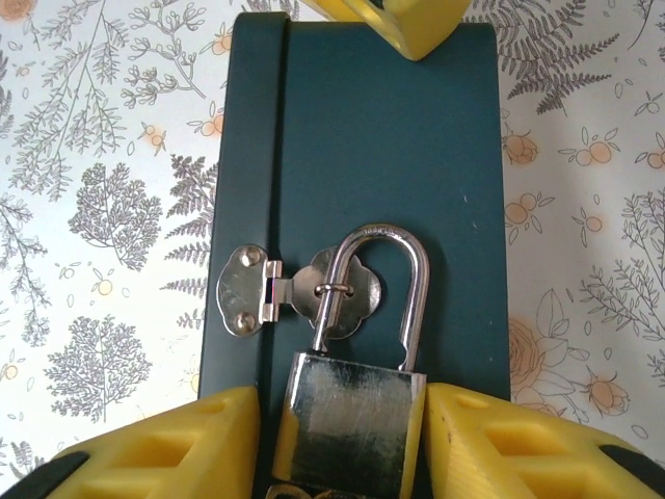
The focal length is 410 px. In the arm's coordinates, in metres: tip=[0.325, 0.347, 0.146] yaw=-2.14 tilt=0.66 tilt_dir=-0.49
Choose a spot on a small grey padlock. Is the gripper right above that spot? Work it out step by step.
Small grey padlock: at (348, 416)
Where the gripper would land: (340, 403)
Offset right in the image ≈ 0.003 m
Offset up in the image ≈ -0.001 m
Image right, in the arm's axes = (cos(yaw), sin(yaw)) = (cos(-2.14), sin(-2.14)) = (-0.539, -0.842)
Image up, in the arm's axes = (-sin(yaw), cos(yaw)) = (0.842, -0.539)
Move = offset right × image right + offset up × image up = 0.003 × (-0.539, -0.842) + (-0.001) × (0.842, -0.539) = (-0.002, -0.002) m
New position = tip + move = (0.325, 0.347) + (-0.002, -0.002) = (0.323, 0.345) m
Distance to move = √((-0.002)² + (-0.002)²) = 0.003 m
Lined up (within 0.02 m)? 0.003 < 0.02, so yes
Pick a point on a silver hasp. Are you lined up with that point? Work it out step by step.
Silver hasp: at (249, 291)
Where the gripper would land: (340, 403)
Offset right in the image ≈ -0.022 m
Offset up in the image ≈ 0.026 m
Image right, in the arm's axes = (cos(yaw), sin(yaw)) = (cos(-2.14), sin(-2.14)) = (-0.539, -0.842)
Image up, in the arm's axes = (-sin(yaw), cos(yaw)) = (0.842, -0.539)
Move = offset right × image right + offset up × image up = -0.022 × (-0.539, -0.842) + 0.026 × (0.842, -0.539) = (0.034, 0.005) m
New position = tip + move = (0.325, 0.347) + (0.034, 0.005) = (0.359, 0.352) m
Distance to move = √(0.034² + 0.005²) = 0.034 m
Lined up (within 0.02 m)? 0.034 ≥ 0.02, so no
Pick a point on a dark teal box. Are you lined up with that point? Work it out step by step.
Dark teal box: at (364, 125)
Where the gripper would land: (340, 403)
Offset right in the image ≈ 0.008 m
Offset up in the image ≈ 0.071 m
Image right, in the arm's axes = (cos(yaw), sin(yaw)) = (cos(-2.14), sin(-2.14)) = (-0.539, -0.842)
Image up, in the arm's axes = (-sin(yaw), cos(yaw)) = (0.842, -0.539)
Move = offset right × image right + offset up × image up = 0.008 × (-0.539, -0.842) + 0.071 × (0.842, -0.539) = (0.055, -0.045) m
New position = tip + move = (0.325, 0.347) + (0.055, -0.045) = (0.380, 0.302) m
Distance to move = √(0.055² + (-0.045)²) = 0.071 m
Lined up (within 0.02 m)? 0.071 ≥ 0.02, so no
